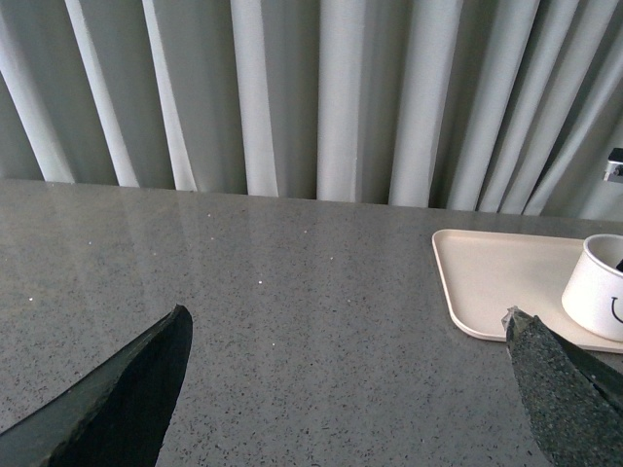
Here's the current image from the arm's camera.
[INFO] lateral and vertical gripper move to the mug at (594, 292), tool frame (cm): 30.2 to the right and 19.2 down
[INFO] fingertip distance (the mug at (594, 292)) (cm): 44.2
